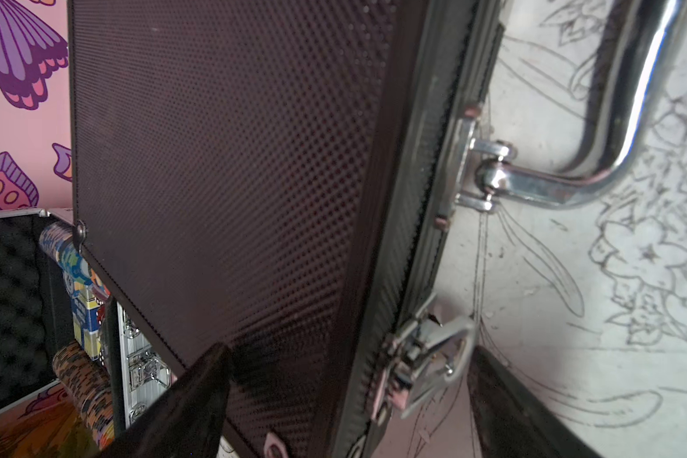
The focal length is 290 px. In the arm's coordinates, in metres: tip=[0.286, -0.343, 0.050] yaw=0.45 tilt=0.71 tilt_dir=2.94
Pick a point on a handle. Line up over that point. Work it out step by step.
Handle: at (626, 97)
Going straight down, the gripper lands at: (350, 361)
Offset right in the image ~ 0.069 m
Offset up in the image ~ 0.076 m
Image right, in the arm's axes = (cos(yaw), sin(yaw)) = (cos(0.45), sin(0.45)) = (0.900, 0.435)
Image up, in the arm's axes = (-sin(yaw), cos(yaw)) = (-0.435, 0.900)
Move = offset right * image right + offset up * image up = 0.069 * (0.900, 0.435) + 0.076 * (-0.435, 0.900) = (0.029, 0.098) m
Goal = tip + move = (0.286, -0.343) + (0.029, 0.098) = (0.315, -0.245) m
Length of the move = sqrt(0.029**2 + 0.098**2) = 0.102 m
Already lined up (within 0.02 m)? 0.102 >= 0.02, so no
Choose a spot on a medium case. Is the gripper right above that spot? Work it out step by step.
Medium case: at (225, 141)
Going straight down, the gripper lands at: (350, 361)
Offset right in the image ~ -0.030 m
Offset up in the image ~ 0.066 m
Image right, in the arm's axes = (cos(yaw), sin(yaw)) = (cos(0.45), sin(0.45)) = (0.900, 0.435)
Image up, in the arm's axes = (-sin(yaw), cos(yaw)) = (-0.435, 0.900)
Move = offset right * image right + offset up * image up = -0.030 * (0.900, 0.435) + 0.066 * (-0.435, 0.900) = (-0.056, 0.046) m
Goal = tip + move = (0.286, -0.343) + (-0.056, 0.046) = (0.230, -0.297) m
Length of the move = sqrt((-0.056)**2 + 0.046**2) = 0.072 m
Lined up (within 0.02 m)? 0.072 >= 0.02, so no
